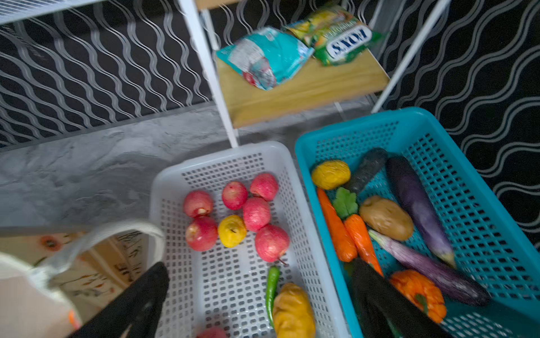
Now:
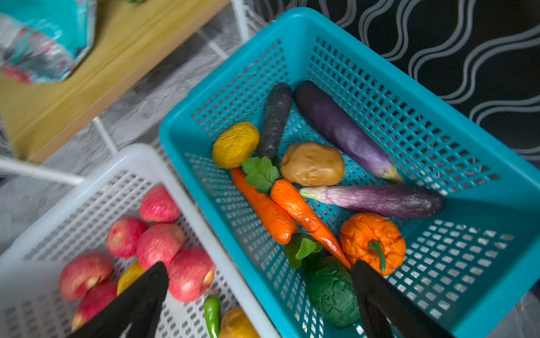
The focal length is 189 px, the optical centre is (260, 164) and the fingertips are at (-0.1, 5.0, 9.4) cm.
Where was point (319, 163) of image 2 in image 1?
[395, 218]
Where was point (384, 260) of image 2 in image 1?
[426, 311]
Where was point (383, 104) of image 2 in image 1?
[463, 203]
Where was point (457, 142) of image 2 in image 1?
[517, 259]
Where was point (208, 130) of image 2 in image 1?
[318, 155]
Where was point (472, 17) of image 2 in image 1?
out of view
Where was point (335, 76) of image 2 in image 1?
[429, 165]
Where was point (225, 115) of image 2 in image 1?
[333, 151]
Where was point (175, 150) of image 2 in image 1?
[304, 159]
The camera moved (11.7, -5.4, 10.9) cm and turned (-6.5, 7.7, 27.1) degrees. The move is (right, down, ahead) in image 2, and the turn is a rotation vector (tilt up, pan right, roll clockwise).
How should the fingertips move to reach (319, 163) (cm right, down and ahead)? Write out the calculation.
In image 1: (395, 218)
Lens distortion: small
With the camera's turn undone = (395, 218) rotated by (6.5, -7.7, -27.1) degrees = (364, 137)
Disparity in x = 364 - 319 = 45 px
Pixels from centre = 364 - 260 = 104 px
Depth = (focal length × move right - pixels from centre × move ahead) / disparity = (189 × 11.7 - 104 × 10.9) / 45 = (2211.3 - 1133.6) / 45 = 1077.7 / 45 = 23.9 cm
Right of the camera = (x - centre x) × depth / focal length = (319 - 260) × 23.9 / 189 = 7.5 cm
Down from the camera = (y - centre y) × depth / focal length = (163 - 164) × 23.9 / 189 = -0.1 cm
Offset = (right, down, depth) - fingertips = (7.5, -0.1, 23.9) - (-0.1, 5.0, 9.4) = (7.6, -5.1, 14.5) cm
If I closed now, would that point be between the fingertips? no
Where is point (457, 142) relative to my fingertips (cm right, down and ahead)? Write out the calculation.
In image 1: (517, 259)
Lens distortion: small, but non-square pixels can throw off triangulation
Estimated depth ≈ 19.5 cm
Right of the camera ≈ 20.4 cm
Down from the camera ≈ -2.1 cm
Offset = (right, down, depth) - fingertips = (20.4, -2.1, 19.5) - (-0.1, 5.0, 9.4) = (20.5, -7.1, 10.1) cm
If I closed now, would that point be between the fingertips? no
